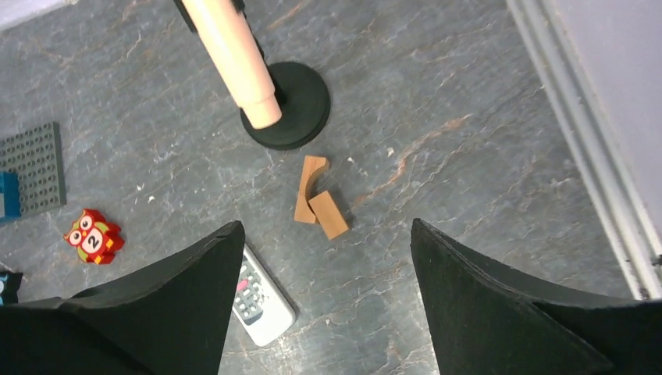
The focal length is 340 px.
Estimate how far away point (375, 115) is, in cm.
40.7
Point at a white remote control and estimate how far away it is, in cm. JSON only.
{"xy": [263, 310], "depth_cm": 37.5}
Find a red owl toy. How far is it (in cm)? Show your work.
Pixel: (93, 236)
Endpoints: (81, 257), (106, 222)
Size in pixels = √((106 − 81)² + (257 − 222)²) = 43 px
True size ≈ 5.6 cm
Distance from the camera = focal length × true size ÷ size in pixels = 340 × 5.6 ÷ 43 = 44.3 cm
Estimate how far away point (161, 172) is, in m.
0.45
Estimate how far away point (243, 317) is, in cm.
37.7
